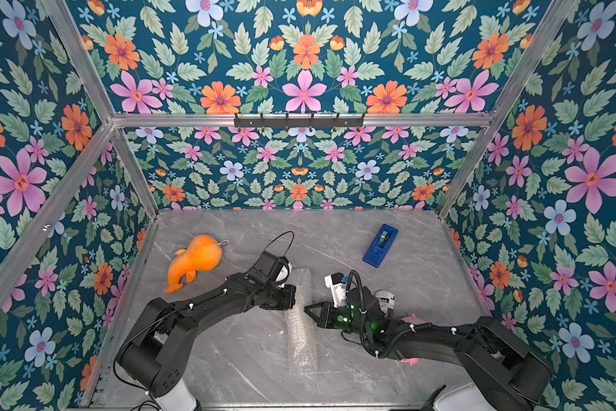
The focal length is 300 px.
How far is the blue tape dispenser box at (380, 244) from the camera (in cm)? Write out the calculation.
Physical size ≈ 16.5 cm
Edge pixels: (370, 264), (391, 225)
Size in the image = √((391 − 370)² + (264 − 225)²) = 44 px
Depth = focal length × physical size / size in the image = 300 × 16.5 / 44 = 112.5 cm
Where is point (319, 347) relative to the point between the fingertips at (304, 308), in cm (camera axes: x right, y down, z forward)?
4.7, 11.9, 2.2
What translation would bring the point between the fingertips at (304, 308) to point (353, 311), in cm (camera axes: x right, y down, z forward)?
10.2, -2.9, -16.1
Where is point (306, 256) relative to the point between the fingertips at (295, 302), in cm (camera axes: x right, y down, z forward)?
4.8, -12.4, 20.5
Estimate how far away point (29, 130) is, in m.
0.677
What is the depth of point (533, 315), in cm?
83.7
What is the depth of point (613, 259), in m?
0.629
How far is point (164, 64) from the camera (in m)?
0.834
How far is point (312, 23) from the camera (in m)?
0.757
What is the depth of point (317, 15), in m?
0.744
